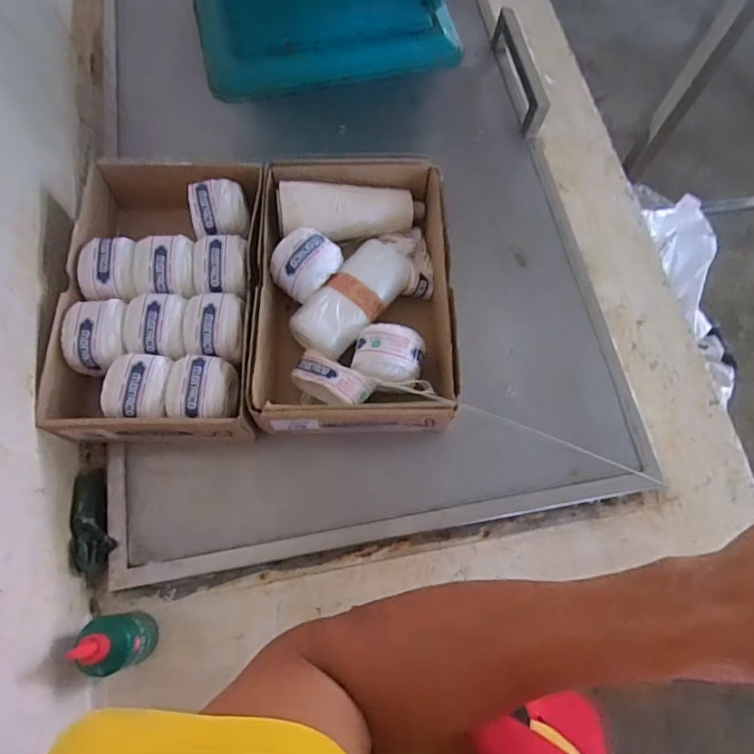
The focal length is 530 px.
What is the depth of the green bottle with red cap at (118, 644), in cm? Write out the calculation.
Endpoints: (66, 658), (156, 621)
Real span ≈ 8.3 cm
Span in the image = √((156 − 66)² + (658 − 621)²) = 97 px
Depth = focal length × real span ÷ span in the image = 530 × 8.3 ÷ 97 = 45.4 cm
